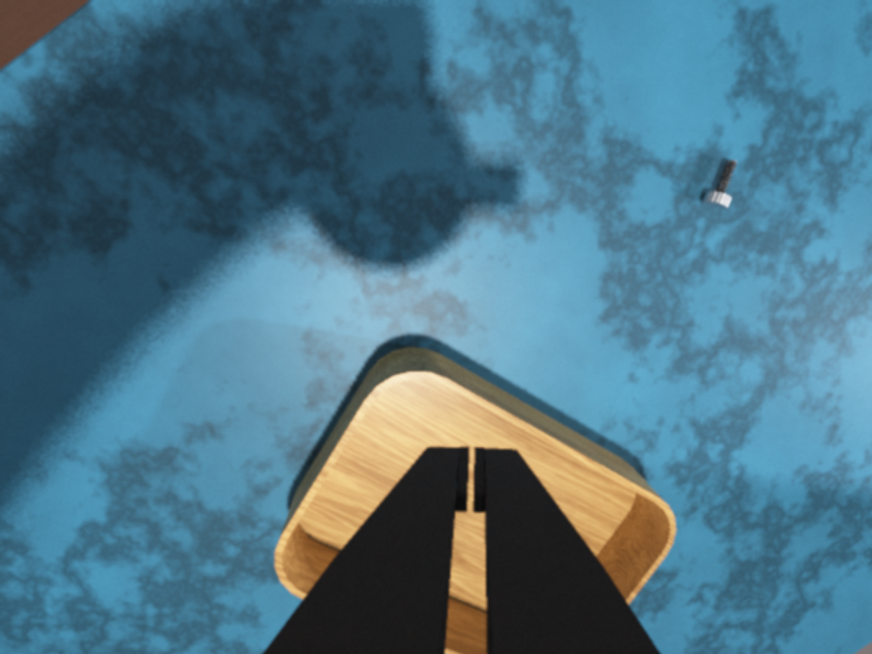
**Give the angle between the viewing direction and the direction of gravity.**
13°

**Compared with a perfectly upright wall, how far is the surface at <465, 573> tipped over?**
90°

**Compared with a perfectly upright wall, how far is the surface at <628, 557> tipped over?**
0°

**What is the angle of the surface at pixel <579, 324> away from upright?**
90°

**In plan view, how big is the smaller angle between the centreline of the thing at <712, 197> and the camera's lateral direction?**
73°

